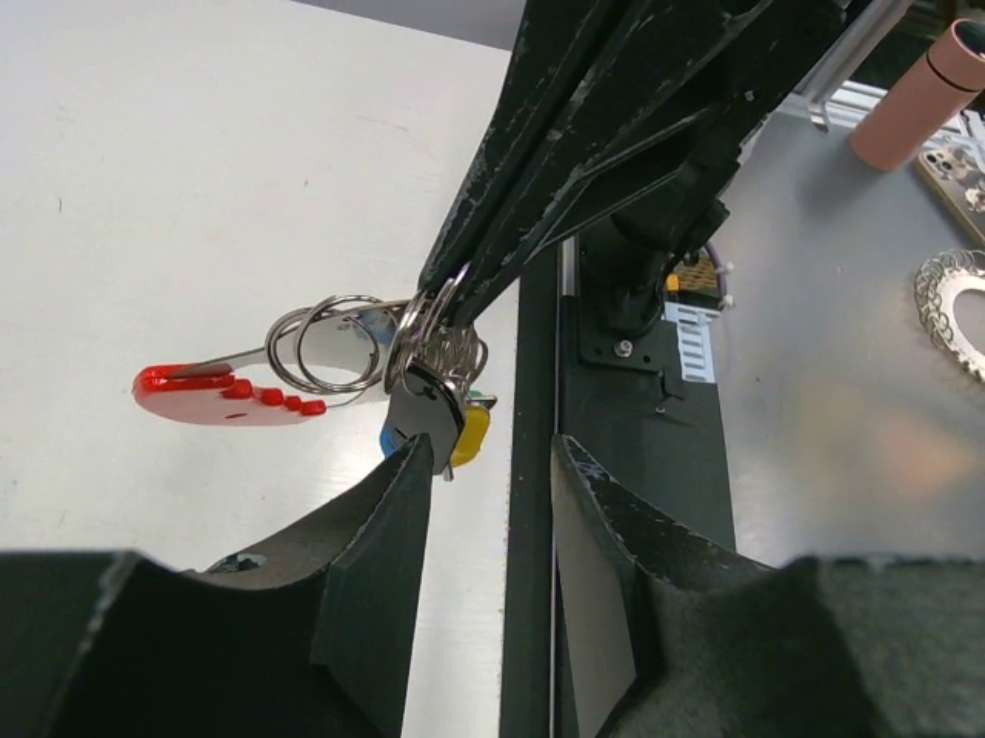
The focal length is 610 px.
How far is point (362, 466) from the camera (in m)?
0.40
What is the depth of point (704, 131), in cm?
15.2
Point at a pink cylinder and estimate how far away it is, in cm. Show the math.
Position in the image: (933, 94)
Endpoints: (905, 74), (951, 117)
Span in the image = sqrt((951 - 905)^2 + (117 - 74)^2) = 63 px
True span: about 6.2 cm
Distance = focal length * true span / span in the image = 610 * 6.2 / 63 = 60.0 cm
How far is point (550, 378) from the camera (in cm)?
46.1
